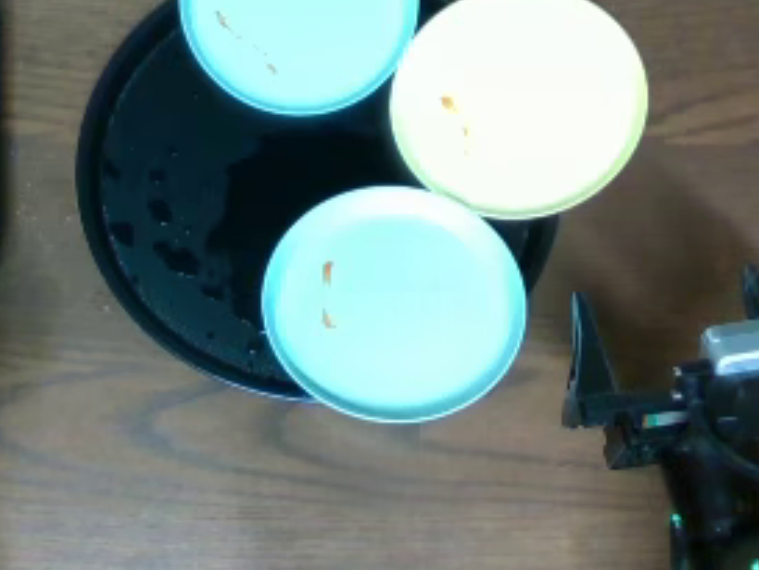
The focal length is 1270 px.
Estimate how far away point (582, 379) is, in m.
0.707
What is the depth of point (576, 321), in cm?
75.7
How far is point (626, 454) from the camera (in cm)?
71.8
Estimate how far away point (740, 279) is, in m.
0.757
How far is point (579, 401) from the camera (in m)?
0.703
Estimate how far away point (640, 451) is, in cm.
71.6
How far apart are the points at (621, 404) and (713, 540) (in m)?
0.083
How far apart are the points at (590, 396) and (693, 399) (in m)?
0.055
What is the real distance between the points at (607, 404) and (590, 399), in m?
0.009
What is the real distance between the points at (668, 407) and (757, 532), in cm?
9.8
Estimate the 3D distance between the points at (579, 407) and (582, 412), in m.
0.004
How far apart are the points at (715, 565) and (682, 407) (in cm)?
8.4
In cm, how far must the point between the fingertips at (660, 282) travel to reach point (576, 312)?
5.5
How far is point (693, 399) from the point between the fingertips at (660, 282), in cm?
9.0
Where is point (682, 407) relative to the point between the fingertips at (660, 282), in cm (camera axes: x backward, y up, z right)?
6.7, -6.5, -1.2
